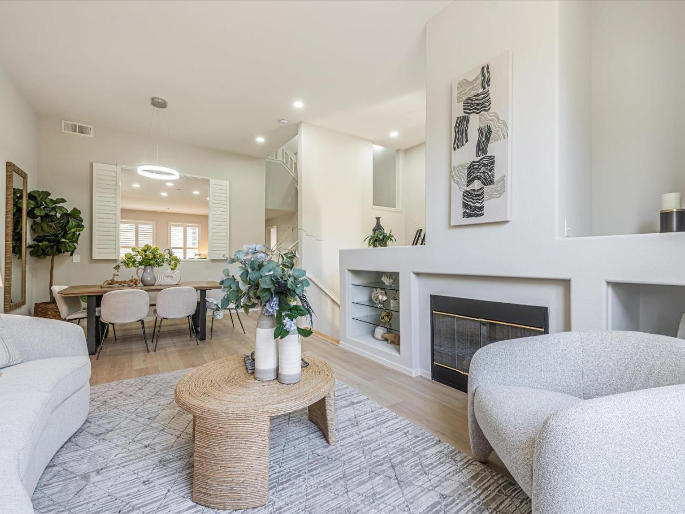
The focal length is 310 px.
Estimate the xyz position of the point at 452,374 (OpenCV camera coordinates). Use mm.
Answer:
(880, 951, 2573)

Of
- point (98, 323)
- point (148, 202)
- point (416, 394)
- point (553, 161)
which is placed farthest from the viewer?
point (148, 202)

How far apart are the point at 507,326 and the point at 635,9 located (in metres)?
2.34

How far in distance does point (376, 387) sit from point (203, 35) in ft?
11.4

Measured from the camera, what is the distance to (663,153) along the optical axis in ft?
6.88

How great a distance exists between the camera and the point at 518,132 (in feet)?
7.02

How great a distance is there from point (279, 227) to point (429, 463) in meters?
7.22

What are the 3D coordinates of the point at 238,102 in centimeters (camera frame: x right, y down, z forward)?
(-137, -200, 400)

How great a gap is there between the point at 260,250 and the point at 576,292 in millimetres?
1804

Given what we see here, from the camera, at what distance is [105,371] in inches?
112

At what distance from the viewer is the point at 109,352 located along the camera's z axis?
3.40 m

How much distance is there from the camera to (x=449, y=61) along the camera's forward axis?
2.60 meters

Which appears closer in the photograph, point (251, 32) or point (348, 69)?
point (251, 32)

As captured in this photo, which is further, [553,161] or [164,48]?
[164,48]

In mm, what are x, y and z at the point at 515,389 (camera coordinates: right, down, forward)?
(791, 610, 1479)

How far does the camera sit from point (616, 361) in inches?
57.0

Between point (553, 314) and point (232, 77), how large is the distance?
148 inches

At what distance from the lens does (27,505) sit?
30.2 inches

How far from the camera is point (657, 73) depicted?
2.13 m

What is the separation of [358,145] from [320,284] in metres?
2.44

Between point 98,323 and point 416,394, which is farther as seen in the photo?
point 98,323

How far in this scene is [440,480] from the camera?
151cm

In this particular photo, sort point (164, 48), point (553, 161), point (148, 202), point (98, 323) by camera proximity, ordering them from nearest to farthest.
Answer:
point (553, 161) → point (164, 48) → point (98, 323) → point (148, 202)
